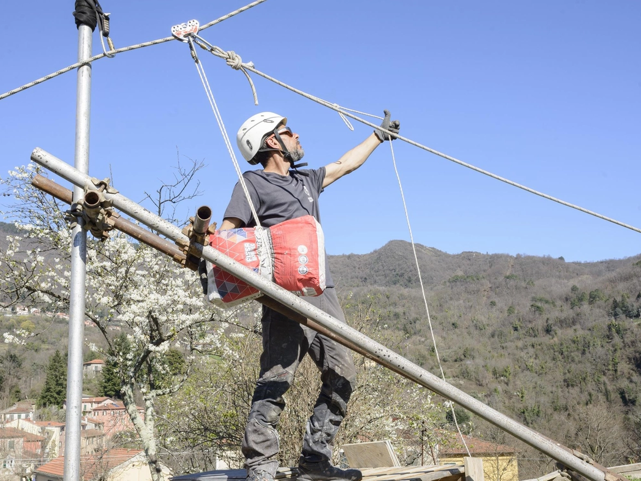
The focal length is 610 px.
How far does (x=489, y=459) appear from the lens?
75.1 ft

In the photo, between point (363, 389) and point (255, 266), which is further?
point (363, 389)

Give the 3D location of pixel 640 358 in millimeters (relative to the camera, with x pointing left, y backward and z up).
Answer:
(-33758, -64544, -12432)

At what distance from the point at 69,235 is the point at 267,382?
10.1 m

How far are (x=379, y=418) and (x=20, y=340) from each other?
7.98m

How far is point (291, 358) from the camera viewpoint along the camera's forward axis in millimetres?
3540

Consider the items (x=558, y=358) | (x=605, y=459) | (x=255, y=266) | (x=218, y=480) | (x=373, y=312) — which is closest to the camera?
(x=255, y=266)

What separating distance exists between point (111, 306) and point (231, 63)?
1008cm

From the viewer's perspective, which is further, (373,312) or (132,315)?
(373,312)

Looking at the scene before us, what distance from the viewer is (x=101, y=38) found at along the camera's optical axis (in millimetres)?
3244

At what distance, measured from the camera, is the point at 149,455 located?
1188cm

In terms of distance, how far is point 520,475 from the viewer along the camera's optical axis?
105ft

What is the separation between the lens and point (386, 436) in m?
13.6

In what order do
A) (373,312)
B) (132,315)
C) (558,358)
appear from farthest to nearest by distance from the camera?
1. (558,358)
2. (373,312)
3. (132,315)

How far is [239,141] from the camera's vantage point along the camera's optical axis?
3.93 m

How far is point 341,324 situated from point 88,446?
4768 centimetres

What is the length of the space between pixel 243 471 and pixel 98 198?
82.2 inches

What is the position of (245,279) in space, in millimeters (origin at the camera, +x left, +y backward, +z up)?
(342, -2795, -181)

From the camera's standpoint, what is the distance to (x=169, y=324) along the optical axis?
13.1m

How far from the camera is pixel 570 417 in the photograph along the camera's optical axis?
168 ft

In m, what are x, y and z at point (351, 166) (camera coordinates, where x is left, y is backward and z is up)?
(-0.21, -4.20, 0.51)

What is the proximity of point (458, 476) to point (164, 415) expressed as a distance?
39.2 ft

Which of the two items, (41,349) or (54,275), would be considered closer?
(54,275)
